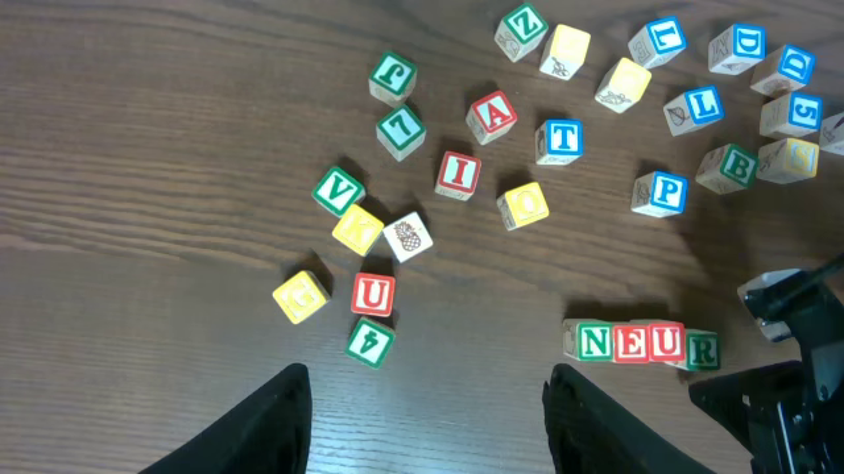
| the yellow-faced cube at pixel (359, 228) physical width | 3 cm. |
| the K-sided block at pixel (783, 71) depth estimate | 37 cm. |
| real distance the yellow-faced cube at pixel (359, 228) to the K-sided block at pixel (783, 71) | 40 cm. |
